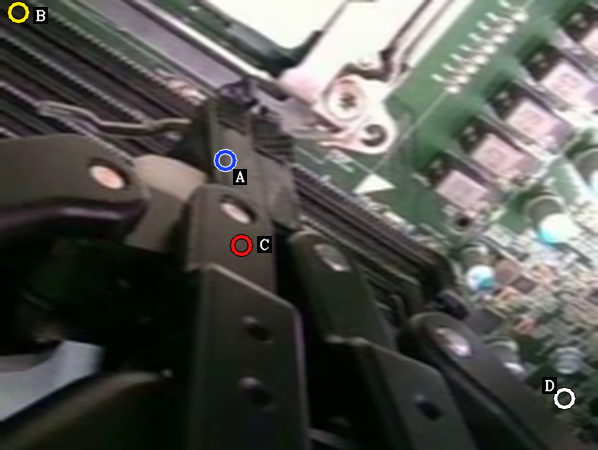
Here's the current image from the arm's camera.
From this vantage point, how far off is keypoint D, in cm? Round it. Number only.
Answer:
24
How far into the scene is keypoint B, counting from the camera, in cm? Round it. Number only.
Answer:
17
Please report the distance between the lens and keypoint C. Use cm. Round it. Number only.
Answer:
11
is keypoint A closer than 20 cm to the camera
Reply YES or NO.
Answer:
YES
